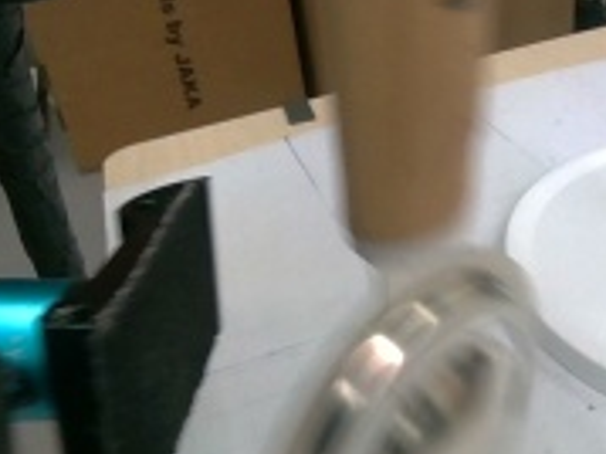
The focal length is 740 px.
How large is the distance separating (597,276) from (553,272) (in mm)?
19

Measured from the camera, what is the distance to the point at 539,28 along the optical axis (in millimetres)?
2055

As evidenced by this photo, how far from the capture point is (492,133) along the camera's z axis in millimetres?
464

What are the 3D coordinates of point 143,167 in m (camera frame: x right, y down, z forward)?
(-0.107, -0.041, 0.514)

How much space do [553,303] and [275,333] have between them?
122 mm

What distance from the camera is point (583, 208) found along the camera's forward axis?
1.171 ft

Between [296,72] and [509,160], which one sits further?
[296,72]

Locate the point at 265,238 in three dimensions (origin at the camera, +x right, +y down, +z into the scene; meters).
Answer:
(-0.019, 0.006, 0.403)

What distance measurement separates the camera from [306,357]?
0.32m

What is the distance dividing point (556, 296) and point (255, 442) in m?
0.14

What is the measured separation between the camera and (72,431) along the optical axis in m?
0.07

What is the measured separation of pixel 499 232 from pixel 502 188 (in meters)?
0.04

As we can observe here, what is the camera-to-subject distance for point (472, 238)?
0.36 m

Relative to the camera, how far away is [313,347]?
32.5cm

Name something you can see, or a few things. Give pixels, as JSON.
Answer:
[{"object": "handle", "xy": [411, 15]}]

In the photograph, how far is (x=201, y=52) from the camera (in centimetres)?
186.1
